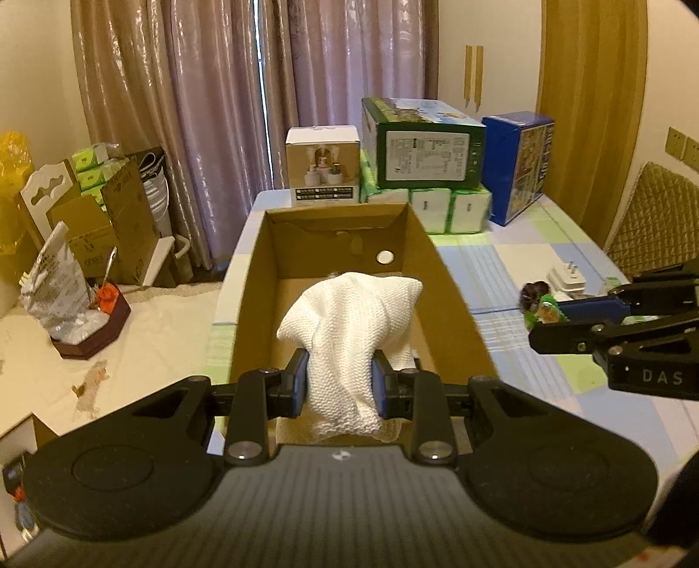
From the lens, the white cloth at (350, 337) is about 14.7 centimeters away.
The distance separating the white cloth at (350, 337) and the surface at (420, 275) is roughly 31.2 centimeters.
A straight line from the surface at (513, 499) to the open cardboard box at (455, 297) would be 28.9 centimeters long.
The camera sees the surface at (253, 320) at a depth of 34.5 centimeters.
